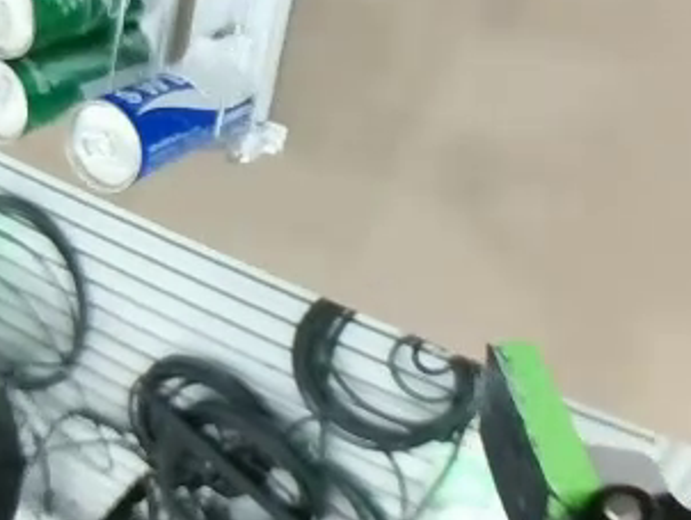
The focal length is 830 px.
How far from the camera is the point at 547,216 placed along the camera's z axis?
0.503 meters

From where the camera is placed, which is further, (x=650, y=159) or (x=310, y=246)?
(x=310, y=246)

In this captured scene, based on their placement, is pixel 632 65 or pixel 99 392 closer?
pixel 632 65

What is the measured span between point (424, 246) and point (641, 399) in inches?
7.12

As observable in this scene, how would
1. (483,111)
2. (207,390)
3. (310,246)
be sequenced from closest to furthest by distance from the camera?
(483,111) → (310,246) → (207,390)

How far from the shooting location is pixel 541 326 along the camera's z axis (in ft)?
1.754

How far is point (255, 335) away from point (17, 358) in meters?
0.350

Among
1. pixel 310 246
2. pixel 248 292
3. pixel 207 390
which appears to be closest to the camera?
pixel 310 246

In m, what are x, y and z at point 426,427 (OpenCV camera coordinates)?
(0.078, 0.159, 0.774)

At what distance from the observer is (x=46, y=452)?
100.6 centimetres

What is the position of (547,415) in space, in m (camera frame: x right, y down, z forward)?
(0.031, 0.024, 0.122)

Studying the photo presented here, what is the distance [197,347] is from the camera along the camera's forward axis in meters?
0.852

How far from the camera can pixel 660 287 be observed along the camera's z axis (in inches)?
19.44

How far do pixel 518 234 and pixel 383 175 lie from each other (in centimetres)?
9.5

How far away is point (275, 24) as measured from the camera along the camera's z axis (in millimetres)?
508

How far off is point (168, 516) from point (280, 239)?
517mm

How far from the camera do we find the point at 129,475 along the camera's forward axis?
37.97 inches

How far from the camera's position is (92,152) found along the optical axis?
432 millimetres

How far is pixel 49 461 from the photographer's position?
1012mm

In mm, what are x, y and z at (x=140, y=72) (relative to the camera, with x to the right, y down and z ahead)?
(-140, -127, 543)

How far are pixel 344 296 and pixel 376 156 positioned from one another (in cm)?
10.8

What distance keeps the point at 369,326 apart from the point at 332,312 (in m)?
0.036

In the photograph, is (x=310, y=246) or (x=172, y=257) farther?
(x=172, y=257)
